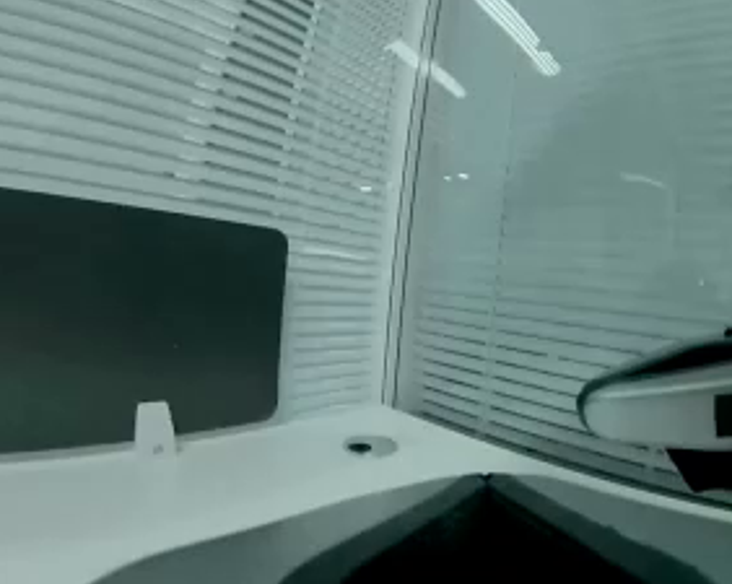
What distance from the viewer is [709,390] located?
0.356 ft

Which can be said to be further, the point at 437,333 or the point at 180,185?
the point at 437,333

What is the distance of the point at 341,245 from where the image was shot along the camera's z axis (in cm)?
59.9

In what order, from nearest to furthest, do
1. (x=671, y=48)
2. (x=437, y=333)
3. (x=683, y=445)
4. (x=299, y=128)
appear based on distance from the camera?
(x=683, y=445), (x=671, y=48), (x=299, y=128), (x=437, y=333)

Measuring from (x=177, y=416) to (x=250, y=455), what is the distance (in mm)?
90

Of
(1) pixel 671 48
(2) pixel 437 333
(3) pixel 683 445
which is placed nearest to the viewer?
(3) pixel 683 445

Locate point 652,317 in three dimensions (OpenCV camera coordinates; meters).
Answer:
(0.325, 0.032, 0.368)

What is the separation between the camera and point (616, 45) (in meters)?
0.397

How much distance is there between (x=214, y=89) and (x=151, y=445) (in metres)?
0.404

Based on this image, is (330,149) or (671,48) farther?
(330,149)

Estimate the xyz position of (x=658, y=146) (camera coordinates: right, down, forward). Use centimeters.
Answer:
(33.6, -18.1, 36.1)

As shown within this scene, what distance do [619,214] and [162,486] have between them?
1.889 ft

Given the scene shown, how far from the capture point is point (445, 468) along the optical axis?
41.1cm

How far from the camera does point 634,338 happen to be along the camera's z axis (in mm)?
385

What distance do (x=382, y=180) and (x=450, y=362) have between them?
312 millimetres

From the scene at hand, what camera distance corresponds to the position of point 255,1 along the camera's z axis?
1.541 feet

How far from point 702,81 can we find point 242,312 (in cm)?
61.3

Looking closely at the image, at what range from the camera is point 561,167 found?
0.460 metres

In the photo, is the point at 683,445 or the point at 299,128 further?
the point at 299,128

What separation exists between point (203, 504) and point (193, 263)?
23.7 centimetres

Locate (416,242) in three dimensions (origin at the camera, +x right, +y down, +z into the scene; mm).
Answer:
(82, -83, 653)

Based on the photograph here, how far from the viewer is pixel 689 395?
115 millimetres

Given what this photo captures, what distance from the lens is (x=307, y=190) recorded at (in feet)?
1.831
